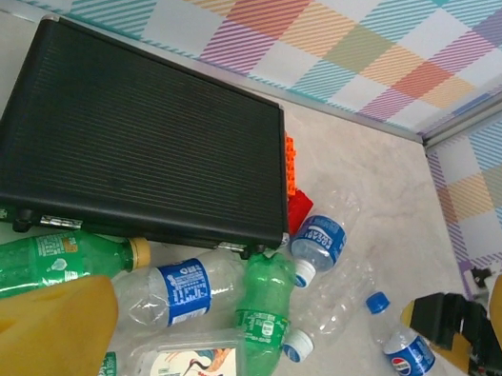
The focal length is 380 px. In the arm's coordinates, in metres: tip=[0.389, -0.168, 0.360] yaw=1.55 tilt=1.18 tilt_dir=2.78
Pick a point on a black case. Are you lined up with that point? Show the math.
Black case: pixel (133, 145)
Going straight down, the gripper lands at: (67, 372)
Gap right in the image ≈ -0.003 m
Gap up in the image ≈ 0.197 m
Image right, in the arm's axes = (cos(yaw), sin(yaw)) = (cos(1.55), sin(1.55)) = (0.021, 1.000)
Image up, in the arm's axes = (-sin(yaw), cos(yaw)) = (-1.000, 0.021)
Move = gap right × image right + gap up × image up = -0.003 × (0.021, 1.000) + 0.197 × (-1.000, 0.021) = (-0.197, 0.001) m
New position = tip + move = (0.389, -0.168) + (-0.197, 0.001) = (0.192, -0.167) m
Distance to move = √((-0.197)² + 0.001²) = 0.197 m
Lined up (within 0.02 m)? 0.197 ≥ 0.02, so no
